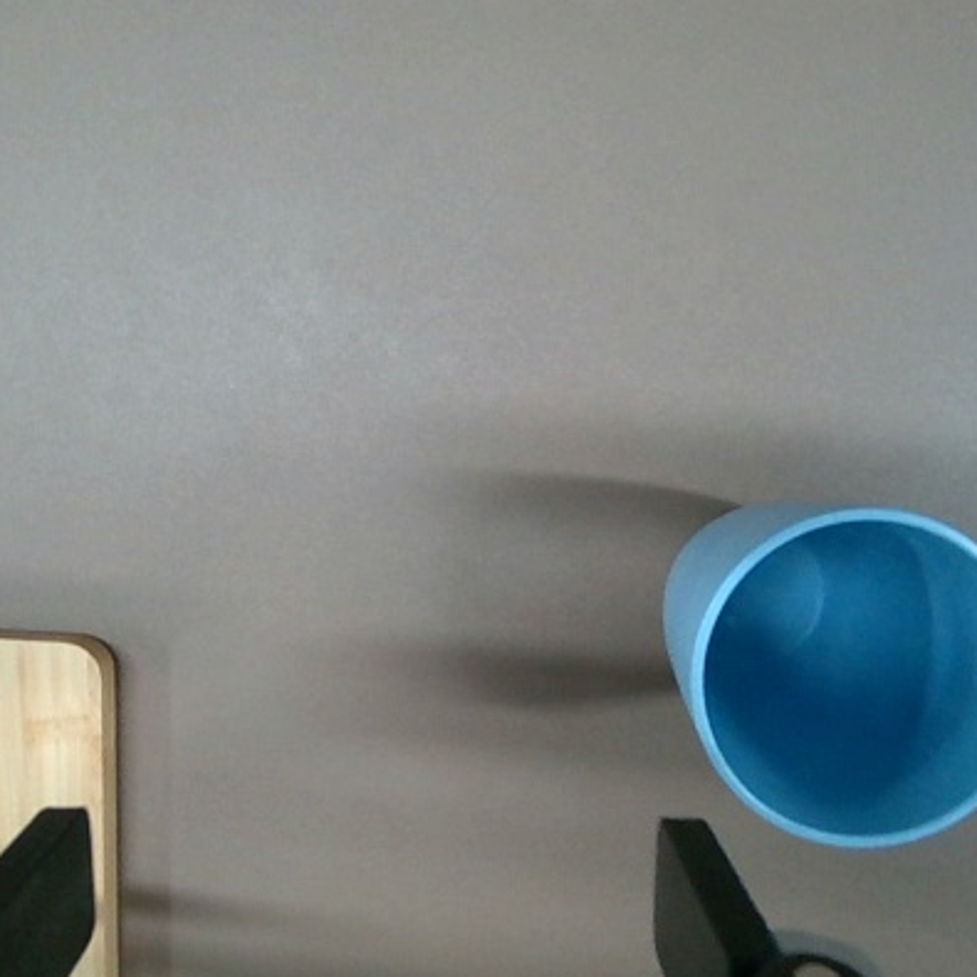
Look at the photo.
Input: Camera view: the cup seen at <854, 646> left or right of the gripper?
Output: right
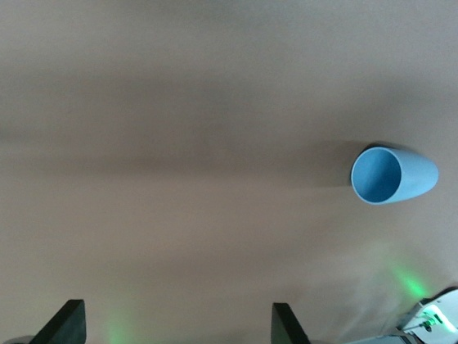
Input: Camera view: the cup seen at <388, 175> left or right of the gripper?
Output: right
